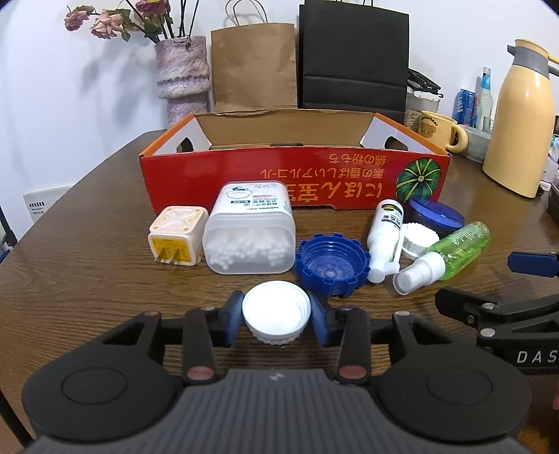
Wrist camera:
depth order the red open cardboard box vs the cotton swab tub - farther ... red open cardboard box
depth order the cream mug vs the blue round tin - farther ... cream mug
depth order the brown paper bag near column 253, row 66 vs the white spray bottle - farther ... brown paper bag
